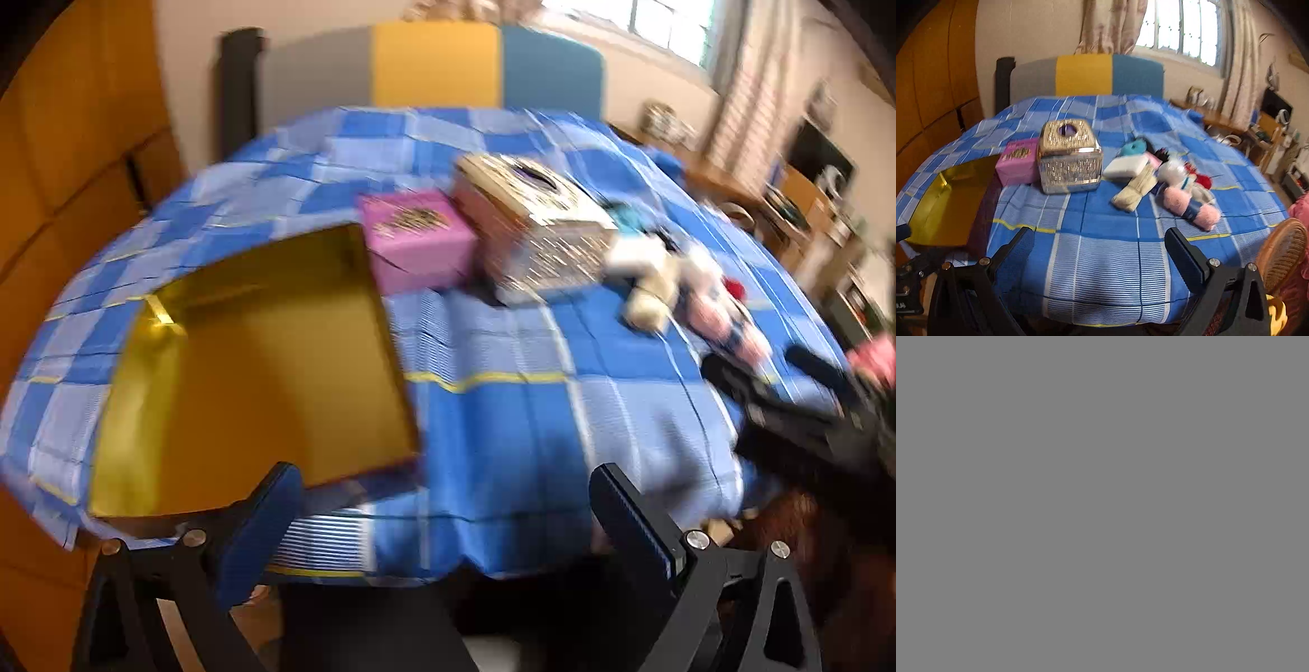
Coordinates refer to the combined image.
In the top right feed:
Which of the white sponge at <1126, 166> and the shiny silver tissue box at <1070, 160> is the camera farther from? white sponge
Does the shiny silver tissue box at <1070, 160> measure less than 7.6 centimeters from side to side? no
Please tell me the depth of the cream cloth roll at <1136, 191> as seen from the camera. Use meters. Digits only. 0.294
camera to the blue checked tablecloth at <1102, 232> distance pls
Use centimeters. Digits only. 25.3
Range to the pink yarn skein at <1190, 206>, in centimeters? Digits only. 26.1
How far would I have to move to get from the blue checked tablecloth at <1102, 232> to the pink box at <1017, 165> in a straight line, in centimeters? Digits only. 22.3
